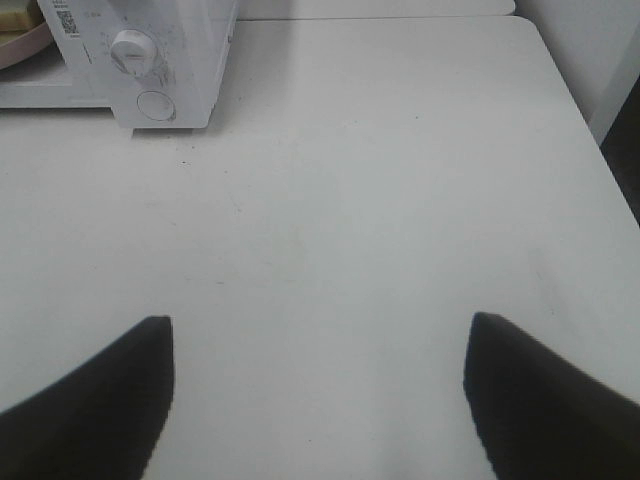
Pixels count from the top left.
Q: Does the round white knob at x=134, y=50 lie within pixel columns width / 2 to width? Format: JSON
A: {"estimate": "no"}
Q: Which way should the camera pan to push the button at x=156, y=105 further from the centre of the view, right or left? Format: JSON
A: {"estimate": "right"}
